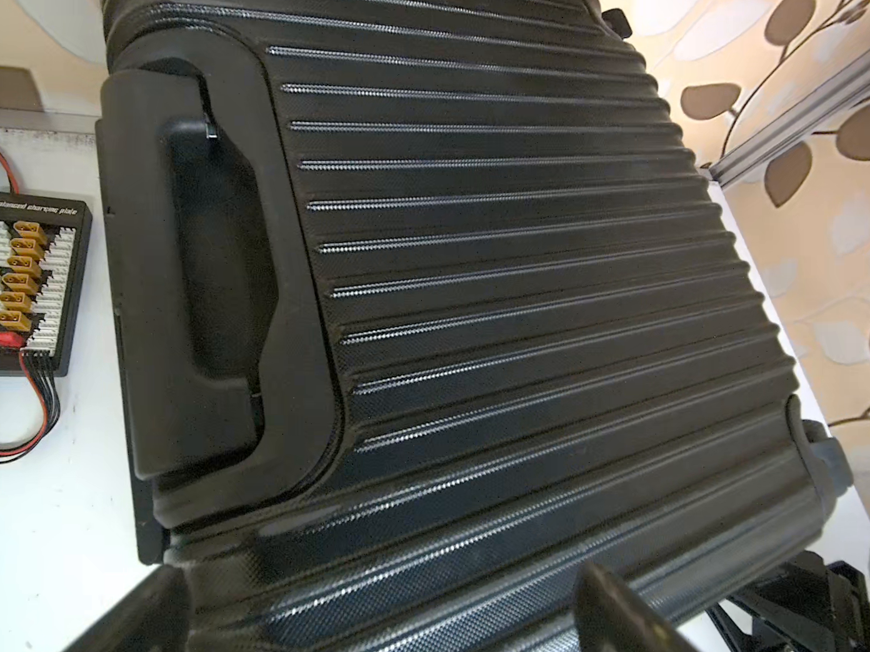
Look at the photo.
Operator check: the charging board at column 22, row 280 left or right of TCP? Left
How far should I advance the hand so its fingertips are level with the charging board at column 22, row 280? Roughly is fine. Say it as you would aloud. Twenty-four centimetres
